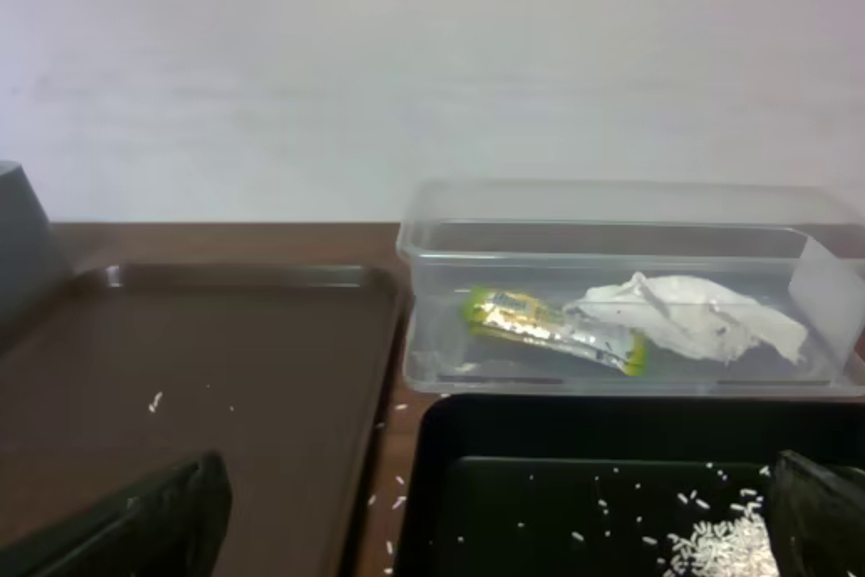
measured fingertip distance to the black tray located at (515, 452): 23 cm
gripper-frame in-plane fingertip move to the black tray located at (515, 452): 1 cm right; 14 cm down
